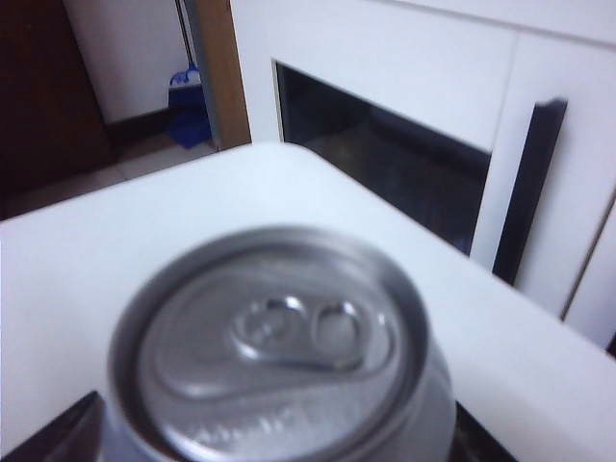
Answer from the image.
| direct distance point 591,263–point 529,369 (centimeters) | 8.6 |
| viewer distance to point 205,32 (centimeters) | 155.8 |
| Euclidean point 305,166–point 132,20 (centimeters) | 188.7 |
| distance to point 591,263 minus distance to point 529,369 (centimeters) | 4.7 |
